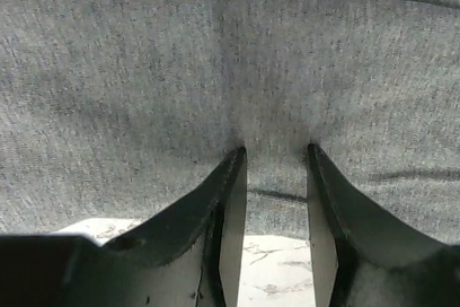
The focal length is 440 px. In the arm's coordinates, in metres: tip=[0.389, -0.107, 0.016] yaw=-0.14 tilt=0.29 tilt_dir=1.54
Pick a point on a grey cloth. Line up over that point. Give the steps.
Grey cloth: at (410, 1)
Where the gripper would land: (275, 159)
Gap right in the picture ≈ 0.036 m
Gap up in the picture ≈ 0.057 m
Picture right, in the arm's axes = (cos(yaw), sin(yaw)) = (cos(-0.14), sin(-0.14)) = (0.990, -0.140)
Picture up, in the arm's axes = (-sin(yaw), cos(yaw)) = (0.140, 0.990)
Move = gap right × picture right + gap up × picture up = 0.036 × (0.990, -0.140) + 0.057 × (0.140, 0.990) = (0.044, 0.051) m
Goal = tip + move = (0.389, -0.107) + (0.044, 0.051) = (0.433, -0.056) m
Distance to move = √(0.044² + 0.051²) = 0.067 m
Lined up before moving (within 0.02 m)? 0.067 ≥ 0.02, so no
